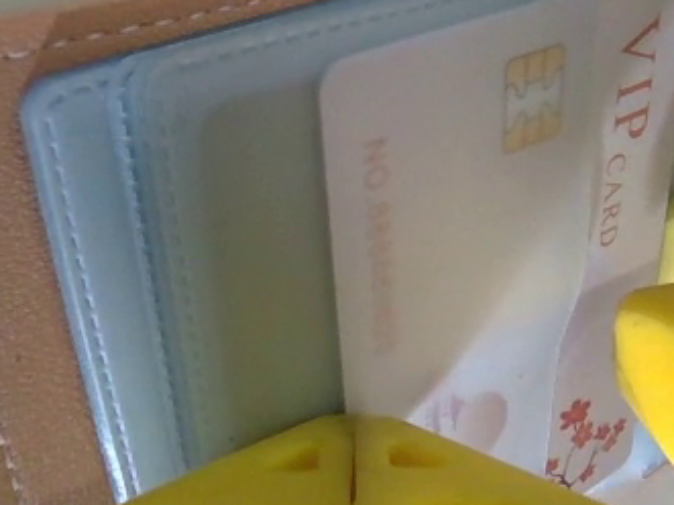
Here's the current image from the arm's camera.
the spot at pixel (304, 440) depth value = 8.6 centimeters.
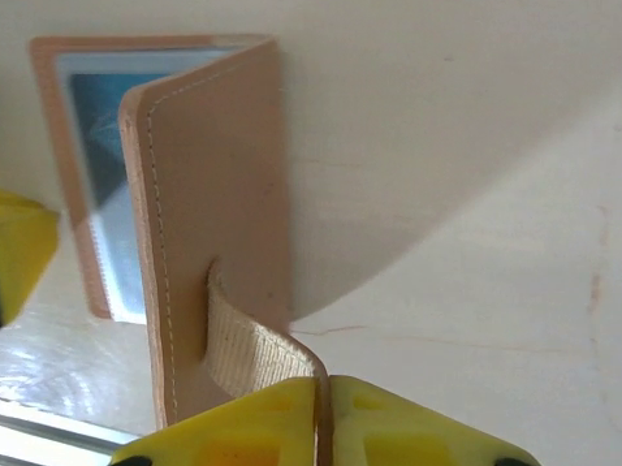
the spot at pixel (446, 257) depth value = 16.7 centimeters.
